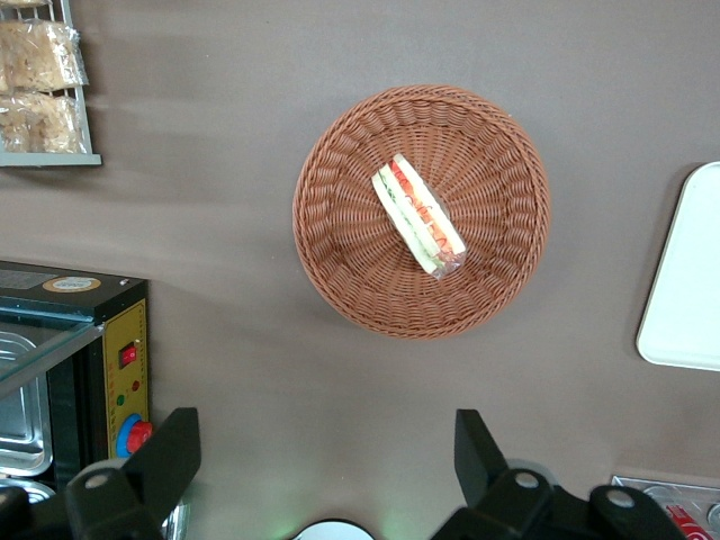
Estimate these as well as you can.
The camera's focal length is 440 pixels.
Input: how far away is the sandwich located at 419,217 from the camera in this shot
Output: Around 46.0cm.
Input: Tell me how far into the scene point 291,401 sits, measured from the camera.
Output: Close to 63.6cm.
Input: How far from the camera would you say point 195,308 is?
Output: Point 195,308 sits about 60.4cm away.
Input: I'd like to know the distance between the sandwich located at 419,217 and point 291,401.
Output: 34.2cm or so.
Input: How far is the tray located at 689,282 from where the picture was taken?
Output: Approximately 55.9cm.
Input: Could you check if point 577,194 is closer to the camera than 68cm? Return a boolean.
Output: True
